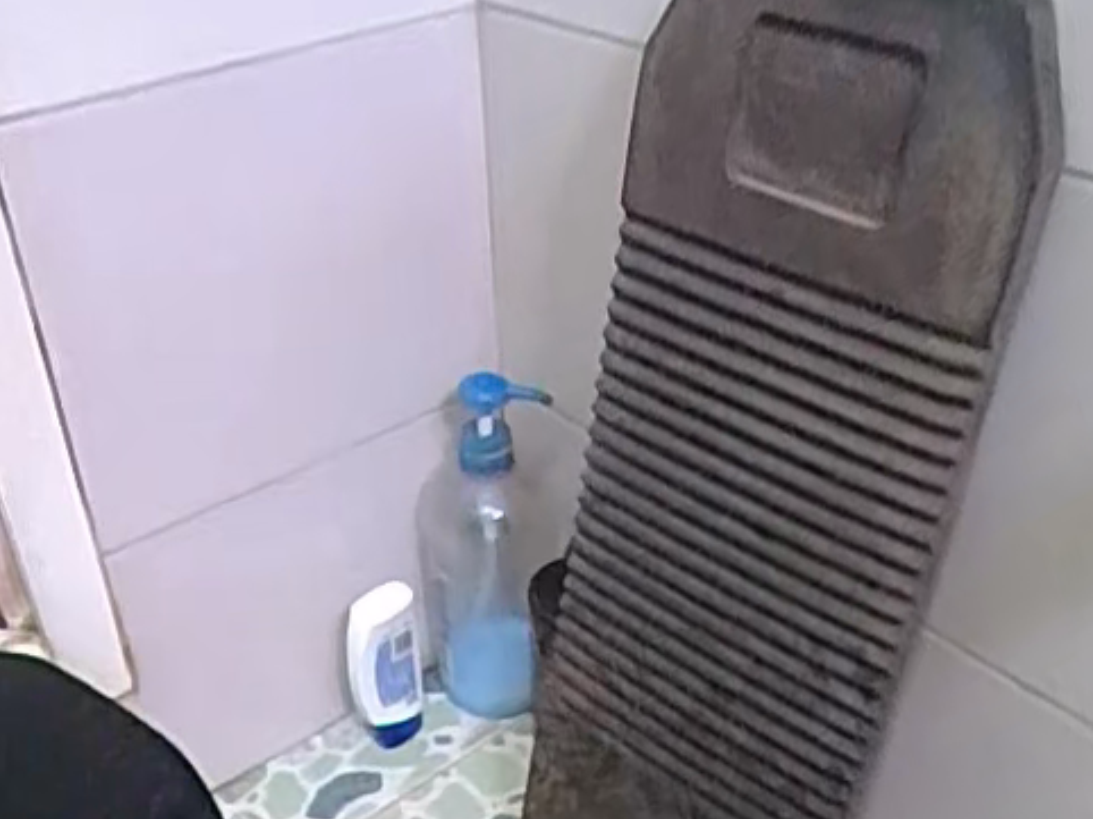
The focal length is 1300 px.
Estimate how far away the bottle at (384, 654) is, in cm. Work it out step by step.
Endpoints: (378, 586), (390, 747)
True span ≈ 10.9 cm
Span in pixels = √((390 - 378)² + (747 - 586)²) = 161 px
Depth = focal length · true span / span in pixels = 1300 · 10.9 / 161 = 88.0 cm
